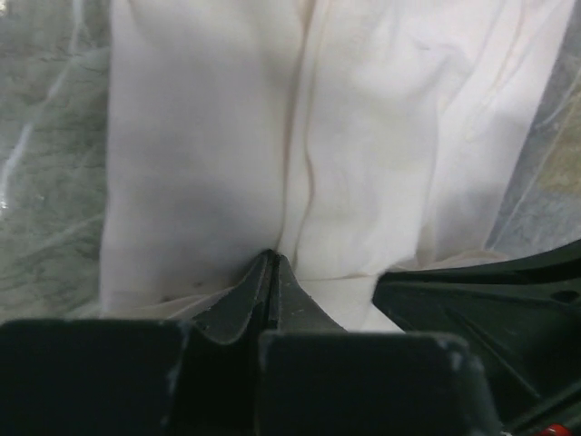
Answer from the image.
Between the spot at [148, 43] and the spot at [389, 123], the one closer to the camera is the spot at [148, 43].
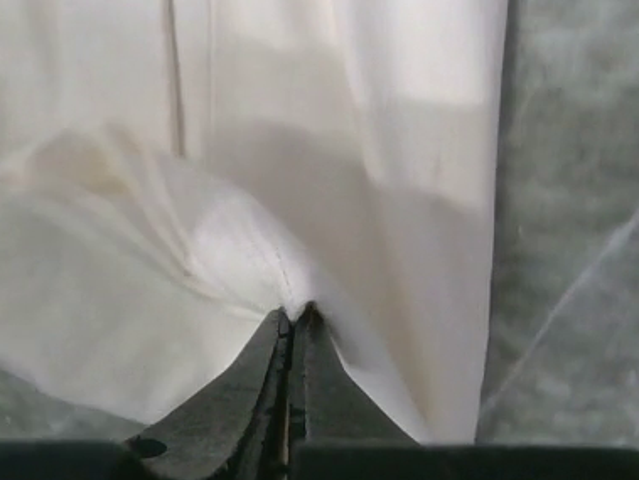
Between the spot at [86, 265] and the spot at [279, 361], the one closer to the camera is the spot at [279, 361].
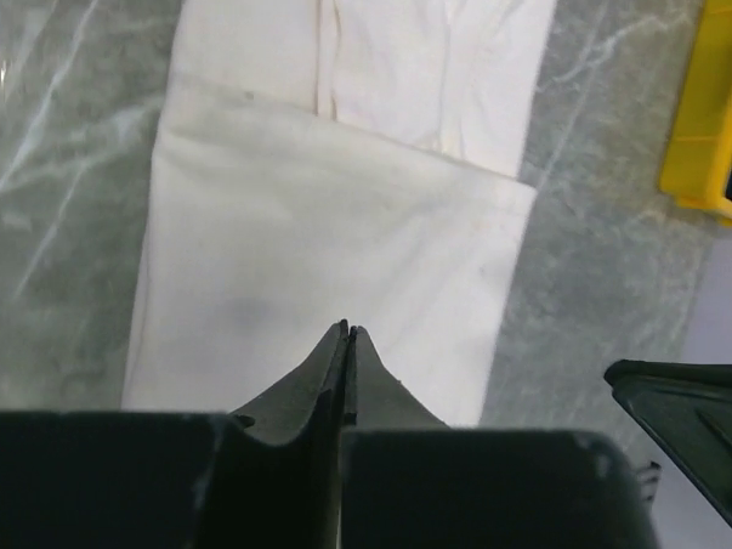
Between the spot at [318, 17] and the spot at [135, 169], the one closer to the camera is the spot at [135, 169].
